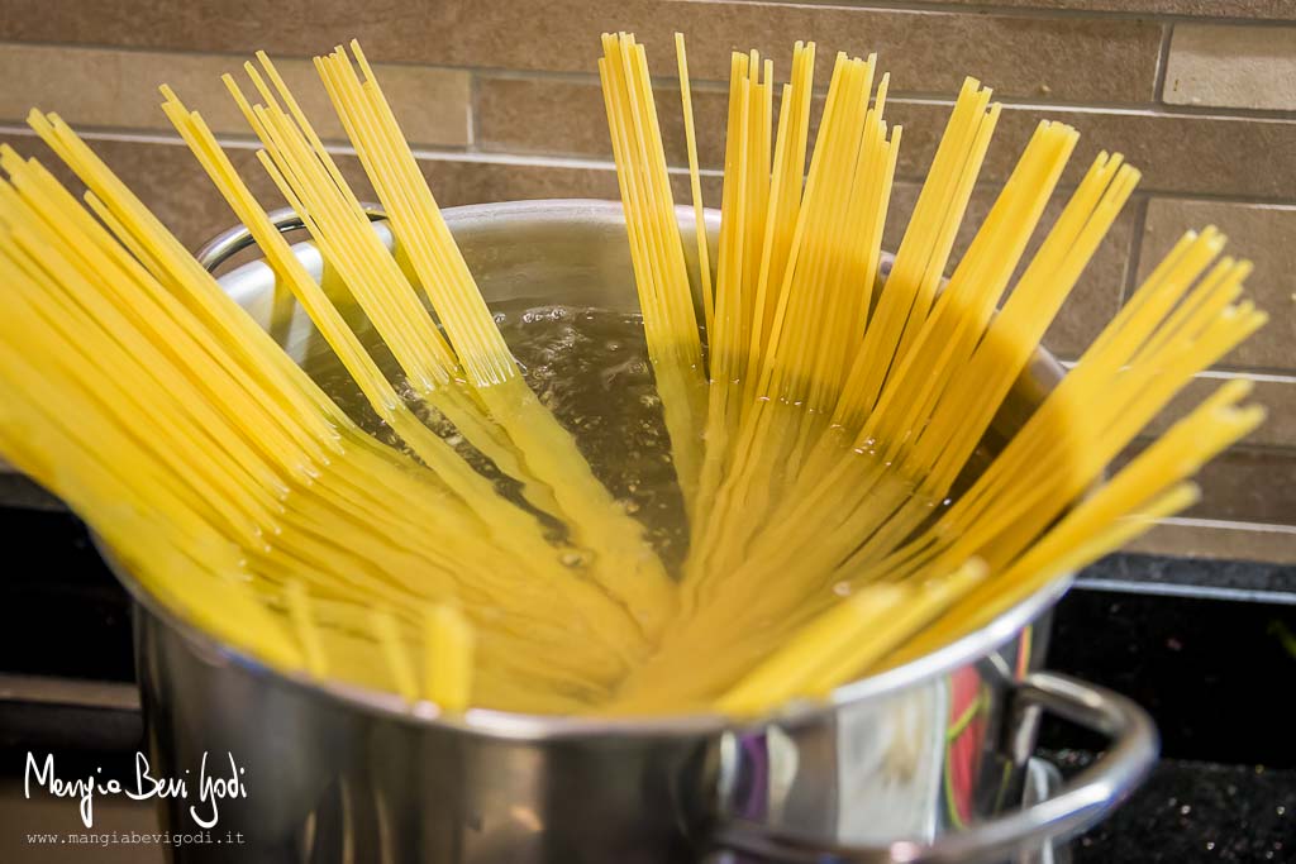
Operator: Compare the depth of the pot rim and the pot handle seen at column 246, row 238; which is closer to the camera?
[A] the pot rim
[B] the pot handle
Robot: A
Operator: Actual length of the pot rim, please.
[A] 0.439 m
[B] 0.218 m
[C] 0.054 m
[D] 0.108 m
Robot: B
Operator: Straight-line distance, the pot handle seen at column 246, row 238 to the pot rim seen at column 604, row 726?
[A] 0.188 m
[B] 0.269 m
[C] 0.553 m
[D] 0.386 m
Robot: B
